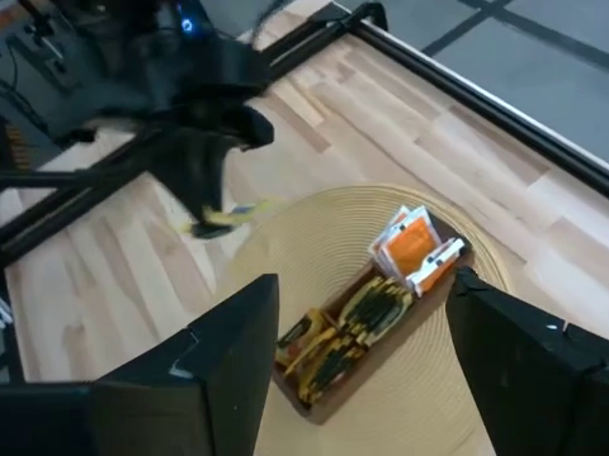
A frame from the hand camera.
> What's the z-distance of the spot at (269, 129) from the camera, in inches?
approximately 15.7 inches
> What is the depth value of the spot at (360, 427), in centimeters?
approximately 42.2 centimeters
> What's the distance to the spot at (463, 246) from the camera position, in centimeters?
approximately 40.8 centimeters
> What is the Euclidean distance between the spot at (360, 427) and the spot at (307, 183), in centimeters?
approximately 33.2 centimeters
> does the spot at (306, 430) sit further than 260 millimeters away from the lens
yes
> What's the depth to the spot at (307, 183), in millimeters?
approximately 607 millimeters
